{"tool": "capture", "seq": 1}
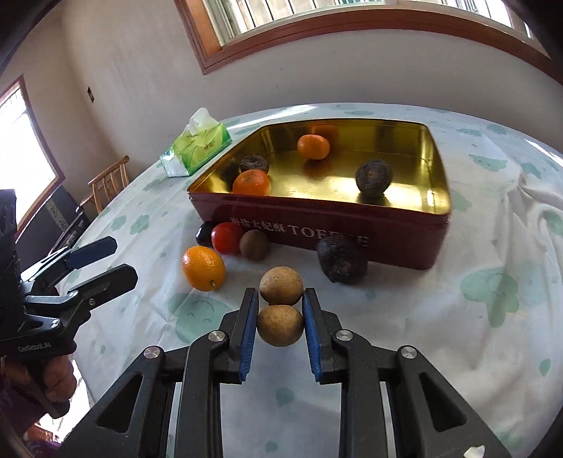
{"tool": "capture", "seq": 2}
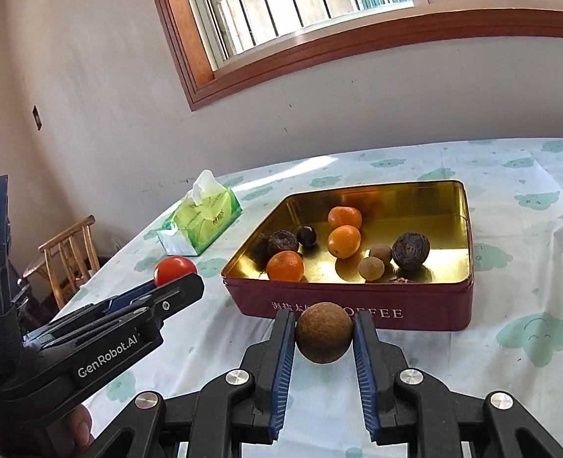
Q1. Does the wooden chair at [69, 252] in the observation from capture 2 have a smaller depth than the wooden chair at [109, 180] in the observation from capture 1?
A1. No.

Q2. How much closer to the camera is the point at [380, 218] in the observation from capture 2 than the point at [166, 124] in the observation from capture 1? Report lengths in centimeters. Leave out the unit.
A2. 68.4

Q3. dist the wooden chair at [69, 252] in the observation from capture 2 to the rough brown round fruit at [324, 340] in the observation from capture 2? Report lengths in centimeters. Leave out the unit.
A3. 147.1

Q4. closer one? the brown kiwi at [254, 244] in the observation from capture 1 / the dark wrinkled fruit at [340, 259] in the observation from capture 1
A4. dark wrinkled fruit

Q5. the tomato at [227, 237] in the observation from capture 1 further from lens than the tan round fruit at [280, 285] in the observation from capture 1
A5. Yes.

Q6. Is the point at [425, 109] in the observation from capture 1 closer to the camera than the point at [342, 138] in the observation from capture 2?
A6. Yes.

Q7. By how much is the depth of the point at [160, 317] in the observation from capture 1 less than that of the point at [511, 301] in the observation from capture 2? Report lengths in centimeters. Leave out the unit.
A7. 2.9

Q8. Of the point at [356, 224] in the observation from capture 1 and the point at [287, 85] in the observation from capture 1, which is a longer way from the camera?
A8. point at [287, 85] in the observation from capture 1

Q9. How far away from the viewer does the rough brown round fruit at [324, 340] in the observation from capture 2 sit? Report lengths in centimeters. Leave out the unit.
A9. 10.8

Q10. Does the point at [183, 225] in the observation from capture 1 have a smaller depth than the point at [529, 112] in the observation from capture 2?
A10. Yes.

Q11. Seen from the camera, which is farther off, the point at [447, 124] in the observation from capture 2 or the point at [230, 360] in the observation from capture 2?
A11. point at [447, 124] in the observation from capture 2

